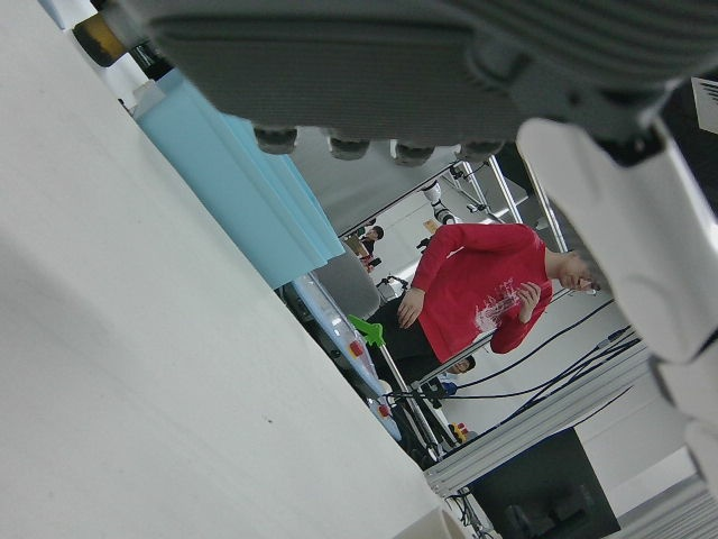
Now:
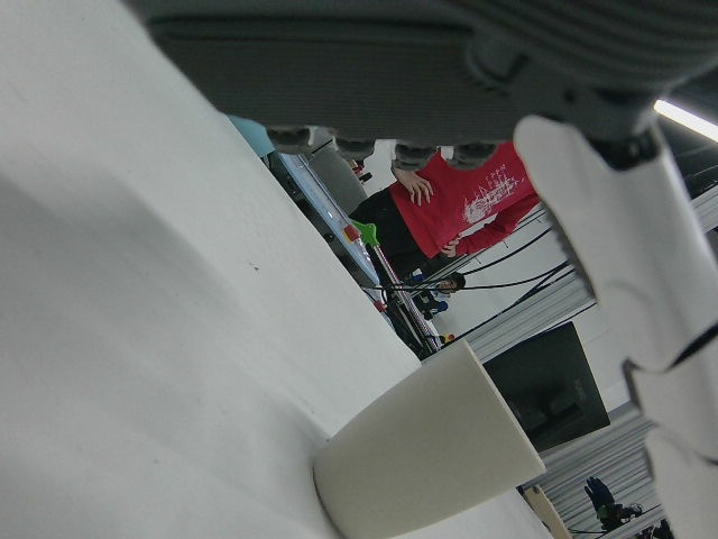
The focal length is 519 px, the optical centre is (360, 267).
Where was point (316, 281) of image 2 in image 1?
[323, 412]
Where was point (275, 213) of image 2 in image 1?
[287, 350]
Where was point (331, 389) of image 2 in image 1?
[334, 532]
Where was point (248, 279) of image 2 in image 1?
[264, 435]
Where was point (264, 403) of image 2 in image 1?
out of view
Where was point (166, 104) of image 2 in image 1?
[199, 275]
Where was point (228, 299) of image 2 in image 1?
[248, 464]
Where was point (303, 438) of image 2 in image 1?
out of view
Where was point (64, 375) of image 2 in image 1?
out of view
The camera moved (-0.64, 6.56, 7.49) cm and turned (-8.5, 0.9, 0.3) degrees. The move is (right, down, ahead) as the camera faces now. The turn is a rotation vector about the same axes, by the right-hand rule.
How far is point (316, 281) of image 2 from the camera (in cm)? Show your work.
Match in image 1: (323, 412)
Lens distortion: small
Without the rotation = (323, 412) rotated by (8.5, -0.9, -0.3) degrees = (317, 332)
Shift in y = 332 - 281 = 51 px
Pixels from centre = 332 - 267 = 65 px
Depth = (focal length × move down - pixels from centre × move ahead) / shift = (519 × 6.56 - 65 × 7.49) / 51 = (3404.64 - 486.85) / 51 = 2917.79 / 51 = 57.2 cm
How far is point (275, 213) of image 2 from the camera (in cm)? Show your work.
Match in image 1: (287, 350)
Lens distortion: small
Without the rotation = (287, 350) rotated by (8.5, -0.9, -0.3) degrees = (280, 273)
Shift in y = 273 - 213 = 60 px
Pixels from centre = 273 - 267 = 6 px
Depth = (focal length × move down - pixels from centre × move ahead) / shift = (519 × 6.56 - 6 × 7.49) / 60 = (3404.64 - 44.94) / 60 = 3359.7 / 60 = 56.0 cm
